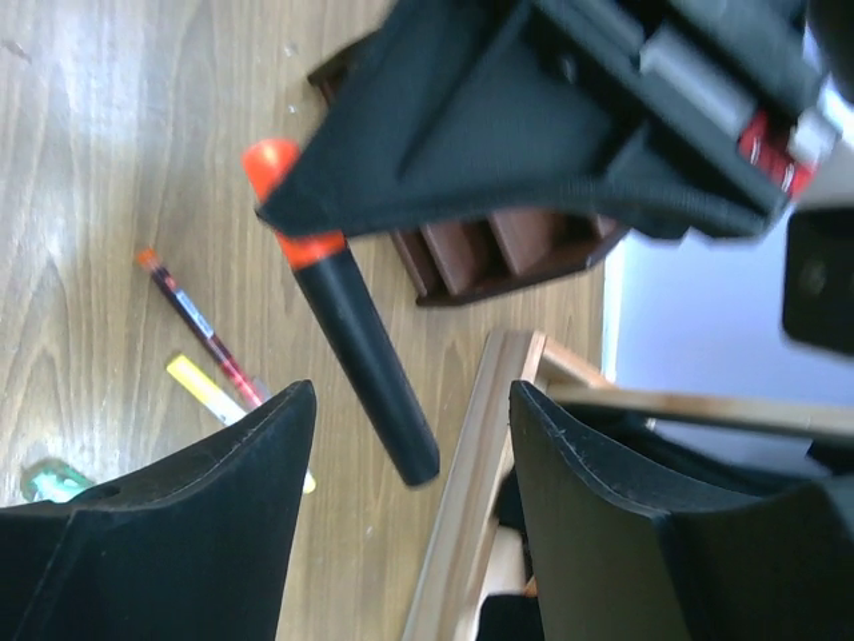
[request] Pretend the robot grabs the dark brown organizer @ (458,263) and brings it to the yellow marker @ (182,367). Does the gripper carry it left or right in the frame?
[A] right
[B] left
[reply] [B]
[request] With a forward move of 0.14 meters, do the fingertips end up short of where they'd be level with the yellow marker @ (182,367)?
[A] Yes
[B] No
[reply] [B]
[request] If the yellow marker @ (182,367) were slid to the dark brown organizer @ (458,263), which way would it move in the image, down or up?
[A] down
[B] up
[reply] [B]
